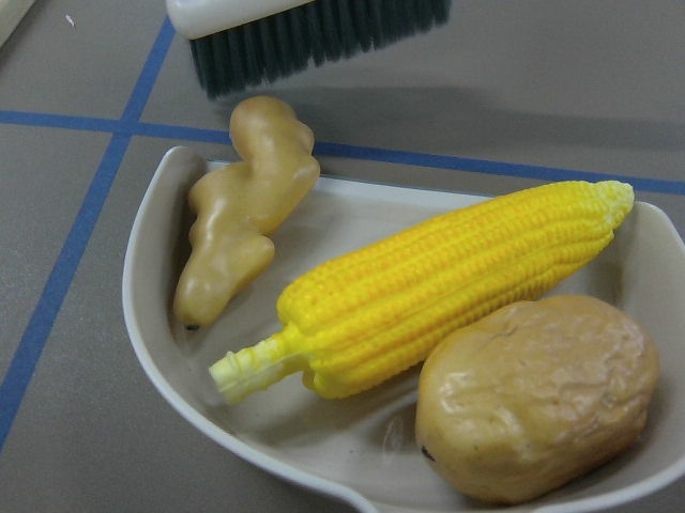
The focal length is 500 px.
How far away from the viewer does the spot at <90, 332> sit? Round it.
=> 21cm
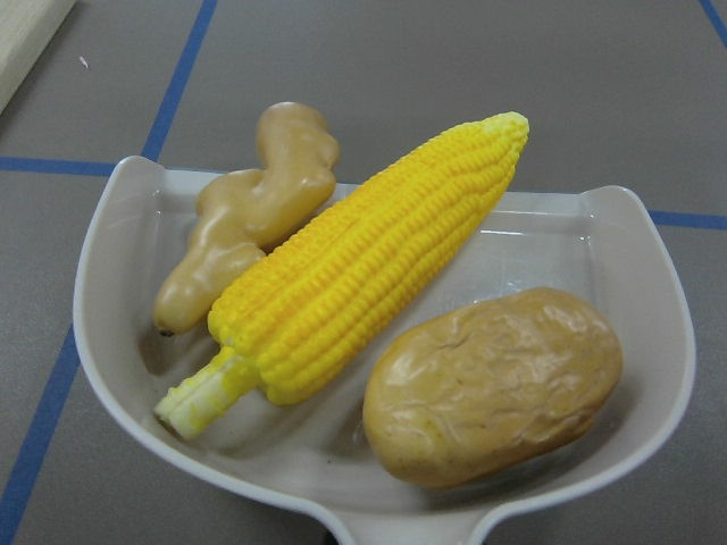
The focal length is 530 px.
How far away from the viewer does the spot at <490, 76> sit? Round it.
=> 36cm
